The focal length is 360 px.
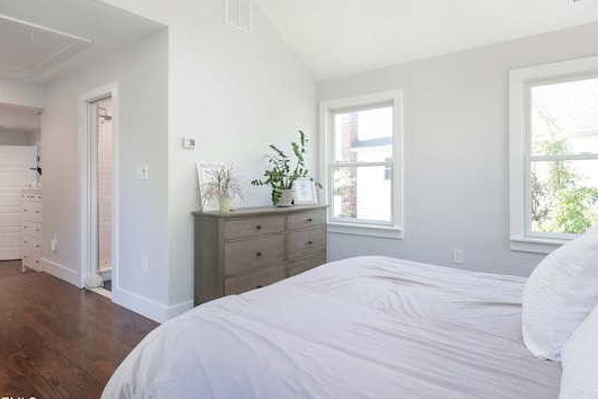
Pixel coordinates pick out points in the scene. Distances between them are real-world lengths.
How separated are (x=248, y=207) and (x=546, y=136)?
9.08ft

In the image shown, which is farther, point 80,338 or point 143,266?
point 143,266

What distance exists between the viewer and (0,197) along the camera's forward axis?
557 cm

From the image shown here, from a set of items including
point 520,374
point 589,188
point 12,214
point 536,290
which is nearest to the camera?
point 520,374

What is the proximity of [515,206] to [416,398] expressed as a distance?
2957 millimetres

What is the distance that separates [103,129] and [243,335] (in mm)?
4226

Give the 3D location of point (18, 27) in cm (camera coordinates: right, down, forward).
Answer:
(-225, -138, 272)

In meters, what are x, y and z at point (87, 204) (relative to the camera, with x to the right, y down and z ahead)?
(-2.32, 0.05, 3.83)

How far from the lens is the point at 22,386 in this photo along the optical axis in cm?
199

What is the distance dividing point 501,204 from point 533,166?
1.40 feet

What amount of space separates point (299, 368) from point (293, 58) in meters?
3.83

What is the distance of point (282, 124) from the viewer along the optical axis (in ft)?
13.1

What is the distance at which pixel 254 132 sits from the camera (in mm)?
3635

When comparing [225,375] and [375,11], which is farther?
[375,11]

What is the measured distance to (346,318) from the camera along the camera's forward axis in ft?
4.21

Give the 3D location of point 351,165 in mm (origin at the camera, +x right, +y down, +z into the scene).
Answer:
(626, -419, 4306)

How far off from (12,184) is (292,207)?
512 cm

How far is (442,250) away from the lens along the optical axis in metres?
3.63

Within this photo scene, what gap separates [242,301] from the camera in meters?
1.42

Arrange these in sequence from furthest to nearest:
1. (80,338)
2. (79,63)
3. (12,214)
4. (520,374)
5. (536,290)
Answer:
(12,214)
(79,63)
(80,338)
(536,290)
(520,374)

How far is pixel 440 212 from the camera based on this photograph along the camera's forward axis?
3.64 m

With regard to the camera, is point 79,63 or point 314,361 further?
point 79,63

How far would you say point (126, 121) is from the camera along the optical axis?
3233 mm
